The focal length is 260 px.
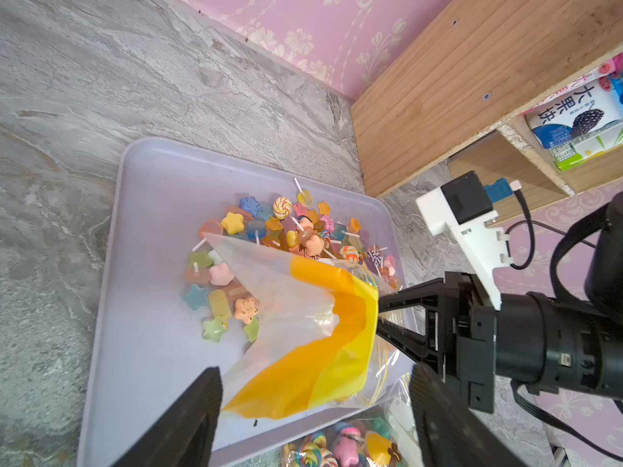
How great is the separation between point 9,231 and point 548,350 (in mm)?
370

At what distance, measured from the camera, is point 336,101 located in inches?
19.69

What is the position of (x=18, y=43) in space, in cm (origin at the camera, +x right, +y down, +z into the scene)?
(-25.2, -15.3, 22.8)

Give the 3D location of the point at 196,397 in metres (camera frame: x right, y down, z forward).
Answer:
(-0.034, 0.045, 0.079)

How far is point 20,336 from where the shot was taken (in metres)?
0.176

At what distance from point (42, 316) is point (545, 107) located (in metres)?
0.615

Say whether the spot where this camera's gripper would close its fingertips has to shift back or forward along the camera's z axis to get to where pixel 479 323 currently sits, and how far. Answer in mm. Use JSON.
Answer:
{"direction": "forward", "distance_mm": 66}

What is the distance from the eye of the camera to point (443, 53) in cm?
36.4

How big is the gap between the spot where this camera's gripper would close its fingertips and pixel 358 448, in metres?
0.218

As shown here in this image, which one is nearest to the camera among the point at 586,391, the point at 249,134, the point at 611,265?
the point at 611,265

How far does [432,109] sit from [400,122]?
56mm

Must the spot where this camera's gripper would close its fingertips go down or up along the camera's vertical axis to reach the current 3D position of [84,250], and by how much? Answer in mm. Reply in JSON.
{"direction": "up", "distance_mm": 37}

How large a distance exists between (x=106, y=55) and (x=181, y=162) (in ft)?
0.412

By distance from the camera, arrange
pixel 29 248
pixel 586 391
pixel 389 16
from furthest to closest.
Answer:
pixel 389 16, pixel 29 248, pixel 586 391

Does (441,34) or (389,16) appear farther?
(389,16)

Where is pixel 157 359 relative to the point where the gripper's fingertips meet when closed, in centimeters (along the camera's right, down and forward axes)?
(-12.4, 4.3, 11.5)

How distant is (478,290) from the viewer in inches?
7.61

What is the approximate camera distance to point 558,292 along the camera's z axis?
7.01 inches

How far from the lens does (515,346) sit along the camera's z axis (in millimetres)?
173

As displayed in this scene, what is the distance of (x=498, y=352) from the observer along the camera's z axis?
0.579 feet

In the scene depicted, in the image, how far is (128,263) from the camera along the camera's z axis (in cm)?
21.9

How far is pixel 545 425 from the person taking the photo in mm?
594

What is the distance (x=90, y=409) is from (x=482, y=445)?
231 millimetres

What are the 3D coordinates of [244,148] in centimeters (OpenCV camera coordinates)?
(-8.5, -10.1, 33.4)

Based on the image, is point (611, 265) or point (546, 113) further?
point (546, 113)

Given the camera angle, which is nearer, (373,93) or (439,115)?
(439,115)

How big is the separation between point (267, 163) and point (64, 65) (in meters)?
0.207
